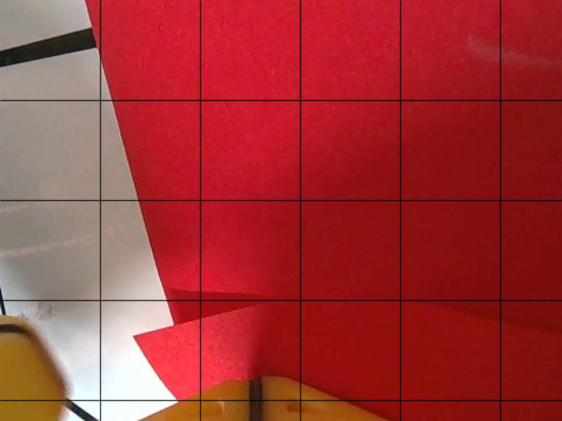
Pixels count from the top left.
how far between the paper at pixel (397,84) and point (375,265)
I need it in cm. 2.4
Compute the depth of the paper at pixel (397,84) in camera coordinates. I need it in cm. 6.5
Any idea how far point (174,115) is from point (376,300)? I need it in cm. 4.7
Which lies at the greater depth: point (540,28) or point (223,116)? point (223,116)
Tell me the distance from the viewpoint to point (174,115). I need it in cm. 9.3
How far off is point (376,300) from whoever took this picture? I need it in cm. 7.4
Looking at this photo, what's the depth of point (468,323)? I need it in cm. 6.6
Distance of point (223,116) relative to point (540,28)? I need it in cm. 4.7
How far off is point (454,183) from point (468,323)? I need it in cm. 1.7
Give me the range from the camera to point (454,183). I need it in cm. 6.3
